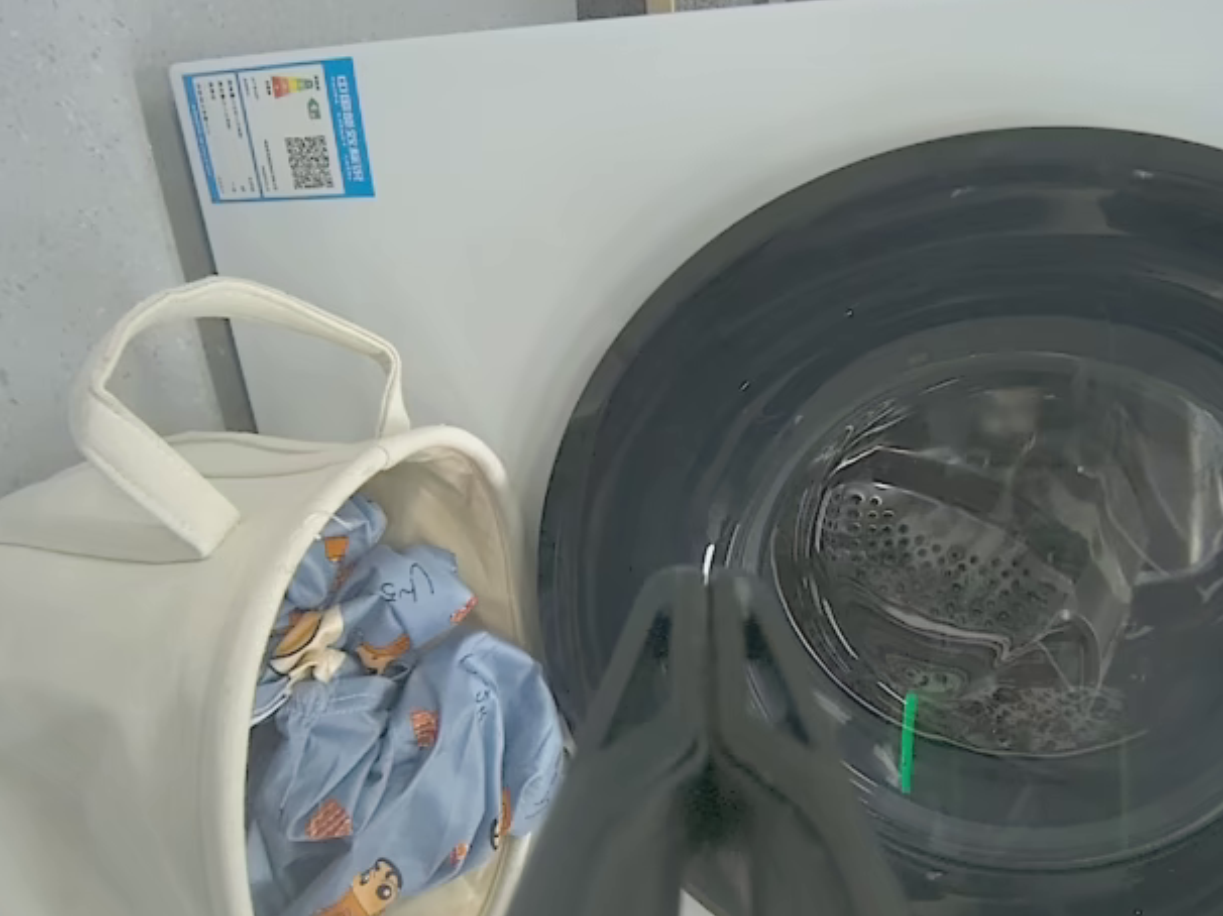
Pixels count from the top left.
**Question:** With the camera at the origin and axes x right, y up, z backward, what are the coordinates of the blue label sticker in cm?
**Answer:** (-22.4, 18.7, -48.9)

